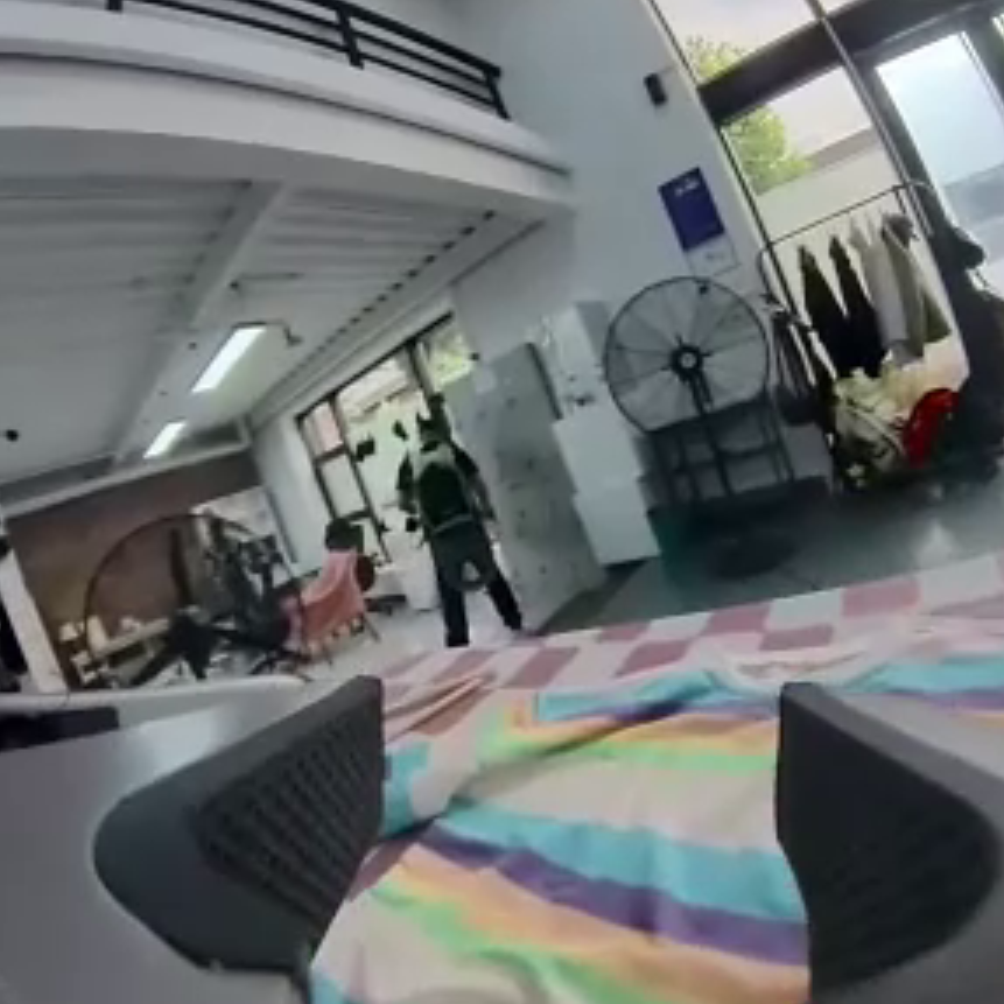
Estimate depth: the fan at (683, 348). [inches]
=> 95.3 inches
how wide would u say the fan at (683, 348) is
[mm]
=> 849 millimeters
